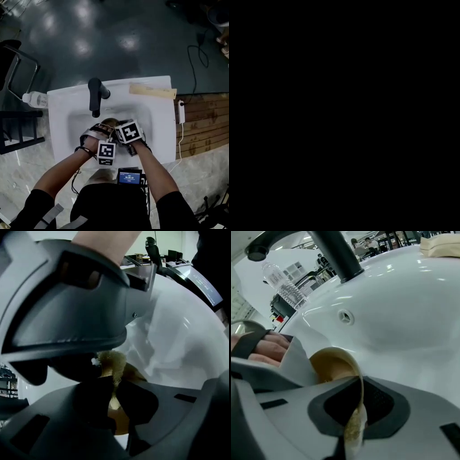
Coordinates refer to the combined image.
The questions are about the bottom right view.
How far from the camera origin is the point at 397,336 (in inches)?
3.52

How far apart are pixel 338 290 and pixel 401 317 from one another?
0.101m

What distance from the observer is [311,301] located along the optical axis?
0.215 meters

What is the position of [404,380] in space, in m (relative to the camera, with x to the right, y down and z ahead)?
(0.075, 0.048, 0.088)

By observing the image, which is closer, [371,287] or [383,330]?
[371,287]

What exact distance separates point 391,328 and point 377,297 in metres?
0.040

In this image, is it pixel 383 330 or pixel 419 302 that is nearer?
pixel 419 302

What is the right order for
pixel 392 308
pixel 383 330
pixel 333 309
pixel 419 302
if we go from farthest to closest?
pixel 333 309 > pixel 383 330 > pixel 392 308 > pixel 419 302

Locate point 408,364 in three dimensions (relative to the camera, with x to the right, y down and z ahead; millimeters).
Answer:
(82, 27, 91)

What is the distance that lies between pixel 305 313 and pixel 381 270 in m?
0.209

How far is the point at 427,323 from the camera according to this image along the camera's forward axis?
0.056 metres

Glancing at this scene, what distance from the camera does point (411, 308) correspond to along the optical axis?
0.058 metres

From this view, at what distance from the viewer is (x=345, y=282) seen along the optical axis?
0.360 feet

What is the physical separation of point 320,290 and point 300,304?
0.434 ft

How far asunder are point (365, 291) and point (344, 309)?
0.136ft

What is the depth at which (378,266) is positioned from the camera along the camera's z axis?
77mm

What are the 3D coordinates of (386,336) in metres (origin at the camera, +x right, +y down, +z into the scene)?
(0.054, -0.012, 0.099)

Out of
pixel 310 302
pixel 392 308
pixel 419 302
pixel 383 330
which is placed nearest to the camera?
pixel 419 302

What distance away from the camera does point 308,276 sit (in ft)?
2.529

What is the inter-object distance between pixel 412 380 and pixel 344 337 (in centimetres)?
13.5

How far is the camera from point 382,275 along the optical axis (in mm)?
65

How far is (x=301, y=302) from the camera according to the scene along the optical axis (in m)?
0.287

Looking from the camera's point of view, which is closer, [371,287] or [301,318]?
[371,287]
